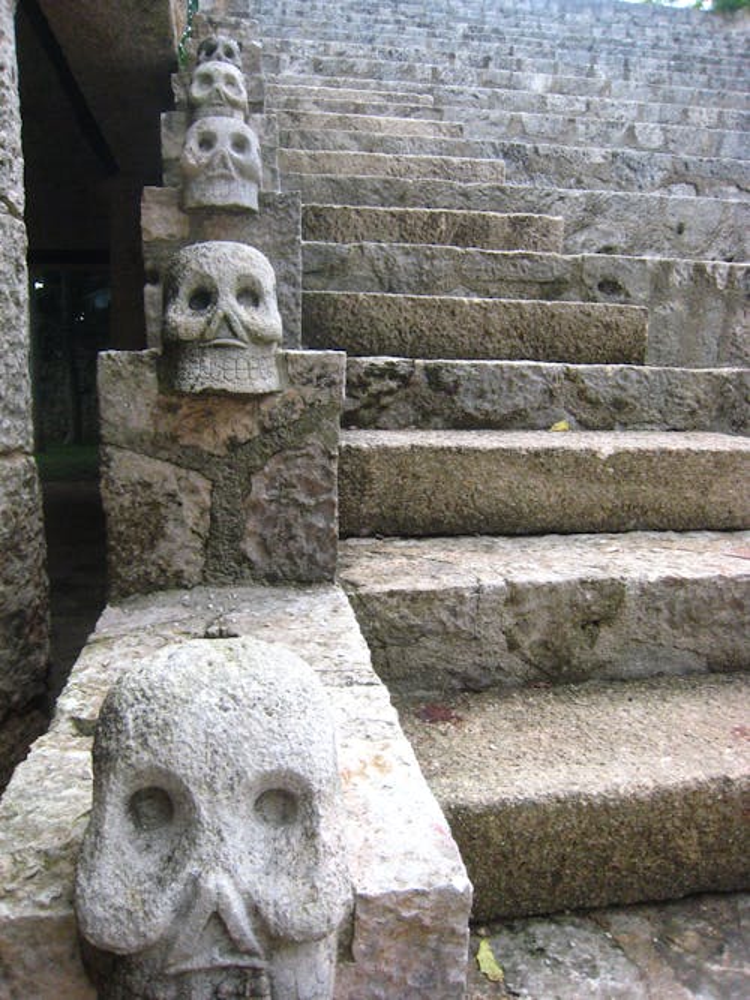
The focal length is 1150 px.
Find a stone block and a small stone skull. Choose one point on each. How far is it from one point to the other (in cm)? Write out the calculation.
Stone block: at (219, 477), depth: about 230.0 cm
Small stone skull: at (221, 320), depth: about 215.4 cm
Difference in the image plane: about 29.2 cm
Depth difference = 230.0 - 215.4 = 14.6 cm
Total distance = sqrt(difference in the image plane^2 + depth difference^2) = sqrt(29.2^2 + 14.6^2) = 32.6 cm
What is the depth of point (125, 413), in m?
2.24
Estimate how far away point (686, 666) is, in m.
2.42
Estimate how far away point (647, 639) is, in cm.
238.3
